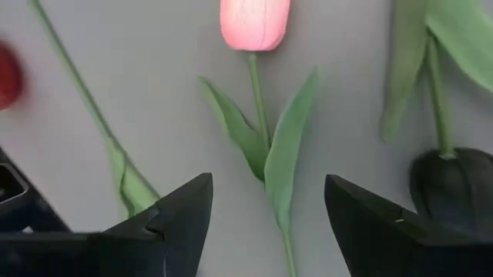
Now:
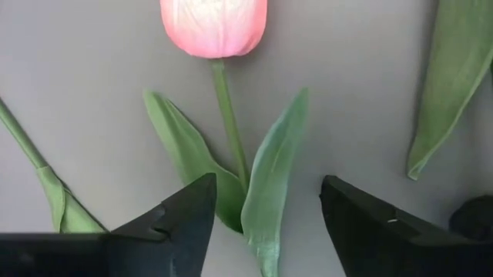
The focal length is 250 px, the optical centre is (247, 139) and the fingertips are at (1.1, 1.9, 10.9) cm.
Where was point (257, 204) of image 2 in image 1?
[277, 159]
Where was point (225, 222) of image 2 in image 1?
[252, 170]
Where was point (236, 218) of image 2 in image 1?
[260, 169]
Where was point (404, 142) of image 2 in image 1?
[379, 110]
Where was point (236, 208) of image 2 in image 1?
[260, 161]
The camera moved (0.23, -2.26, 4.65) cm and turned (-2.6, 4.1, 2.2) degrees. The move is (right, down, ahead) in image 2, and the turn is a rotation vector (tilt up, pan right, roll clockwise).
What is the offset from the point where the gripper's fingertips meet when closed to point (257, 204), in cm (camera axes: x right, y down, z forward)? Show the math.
In image 1: (277, 159)
Lens distortion: small
Corrected for the turn = (277, 159) rotated by (2.6, -4.1, -2.2) degrees = (259, 147)
Shift in y = 147 − 204 = -57 px
Pixels from centre = 147 − 139 = 8 px
Depth = (focal length × move down − pixels from centre × move ahead) / shift = (250 × (-2.26) − 8 × 4.65) / (-57) = (-565 − 37.2) / (-57) = -602.2 / (-57) = 10.6 cm
Right of the camera = (x − centre x) × depth / focal length = (257 − 247) × 10.6 / 250 = 0.4 cm
Down from the camera = (y − centre y) × depth / focal length = (204 − 139) × 10.6 / 250 = 2.8 cm
From the fingertips = (right, down, depth) − fingertips = (0.4, 2.8, 10.6) − (1.1, 1.9, 10.9) = (-0.7, 0.9, -0.3) cm
If I closed now, would that point be between the fingertips? yes
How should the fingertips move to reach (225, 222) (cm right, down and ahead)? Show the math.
In image 1: (252, 170)
Lens distortion: small
Corrected for the turn = (252, 170) rotated by (2.6, -4.1, -2.2) degrees = (235, 159)
Shift in y = 159 − 222 = -63 px
Pixels from centre = 159 − 139 = 20 px
Depth = (focal length × move down − pixels from centre × move ahead) / shift = (250 × (-2.26) − 20 × 4.65) / (-63) = (-565 − 93) / (-63) = -658 / (-63) = 10.4 cm
Right of the camera = (x − centre x) × depth / focal length = (225 − 247) × 10.4 / 250 = -0.9 cm
Down from the camera = (y − centre y) × depth / focal length = (222 − 139) × 10.4 / 250 = 3.5 cm
From the fingertips = (right, down, depth) − fingertips = (-0.9, 3.5, 10.4) − (1.1, 1.9, 10.9) = (-2.0, 1.6, -0.5) cm
If I closed now, would that point be between the fingertips? maybe
